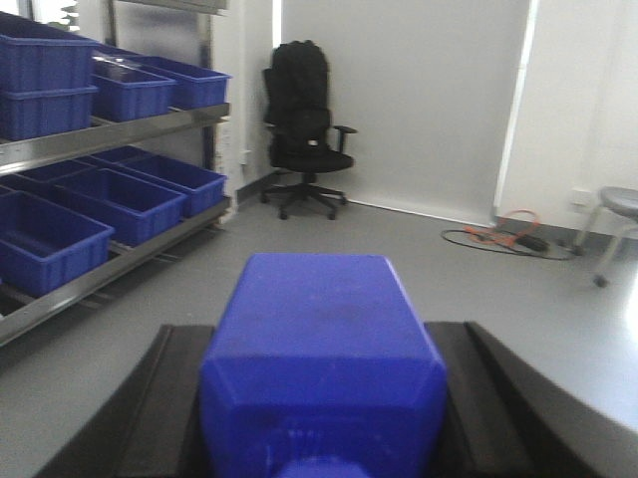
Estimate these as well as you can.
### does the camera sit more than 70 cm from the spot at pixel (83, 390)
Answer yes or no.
yes

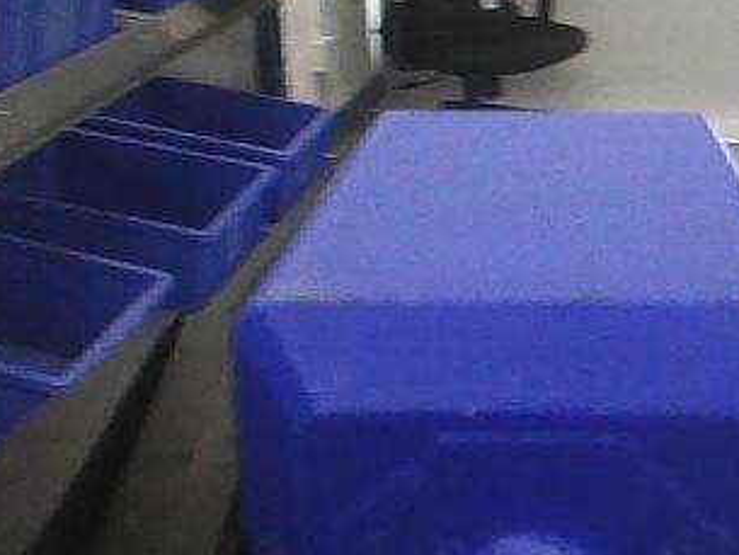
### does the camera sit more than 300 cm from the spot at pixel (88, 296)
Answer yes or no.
no

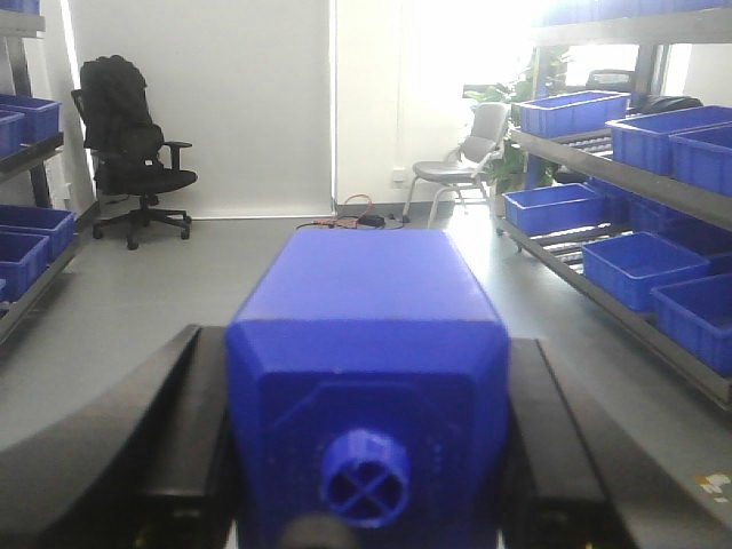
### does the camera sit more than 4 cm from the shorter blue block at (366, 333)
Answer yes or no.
yes

